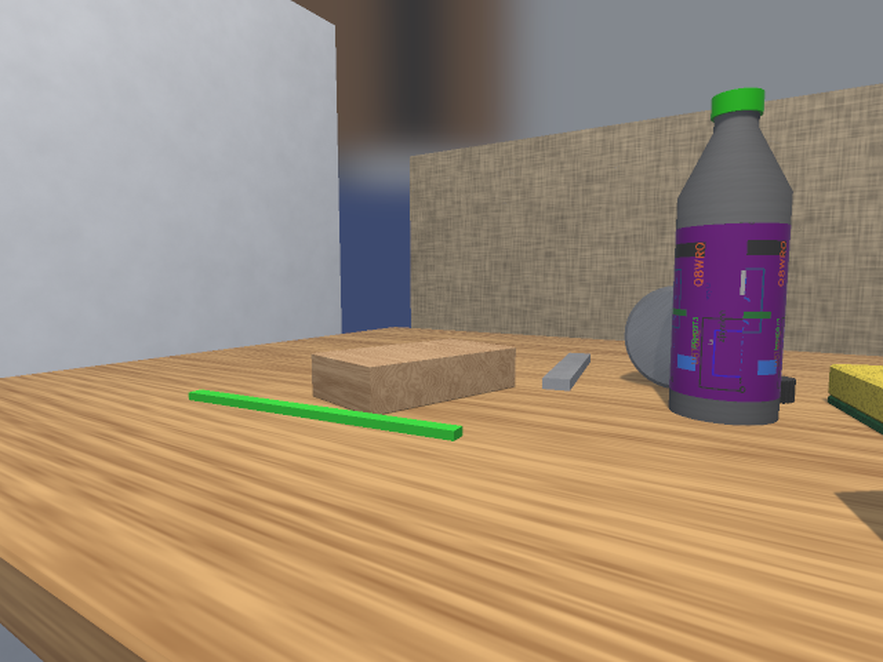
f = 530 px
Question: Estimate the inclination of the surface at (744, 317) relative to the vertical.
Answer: 0°

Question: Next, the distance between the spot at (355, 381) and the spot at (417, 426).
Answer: 0.07 m

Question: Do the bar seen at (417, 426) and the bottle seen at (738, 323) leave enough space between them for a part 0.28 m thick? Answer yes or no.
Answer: no

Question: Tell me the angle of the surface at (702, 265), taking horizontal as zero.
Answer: 90°

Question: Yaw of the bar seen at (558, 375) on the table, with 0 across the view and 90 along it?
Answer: 68°

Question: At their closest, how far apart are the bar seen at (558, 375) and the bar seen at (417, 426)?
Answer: 0.15 m

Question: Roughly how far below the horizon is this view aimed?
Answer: 6°

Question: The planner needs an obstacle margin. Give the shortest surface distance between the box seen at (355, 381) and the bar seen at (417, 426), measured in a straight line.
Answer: 0.01 m

